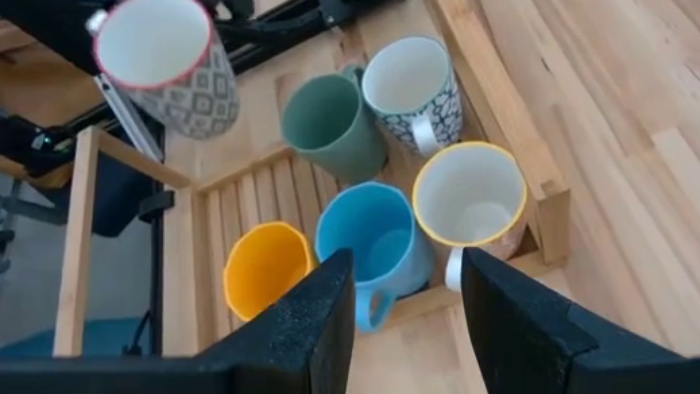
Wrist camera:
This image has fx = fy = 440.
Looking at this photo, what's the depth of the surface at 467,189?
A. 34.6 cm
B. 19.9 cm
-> A
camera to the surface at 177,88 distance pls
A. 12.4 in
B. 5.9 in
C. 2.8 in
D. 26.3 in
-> A
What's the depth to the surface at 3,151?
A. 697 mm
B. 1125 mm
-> A
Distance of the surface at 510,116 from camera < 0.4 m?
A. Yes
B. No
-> A
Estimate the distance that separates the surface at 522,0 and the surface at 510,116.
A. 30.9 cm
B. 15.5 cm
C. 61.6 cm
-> A
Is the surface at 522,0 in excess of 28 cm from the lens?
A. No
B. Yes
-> B
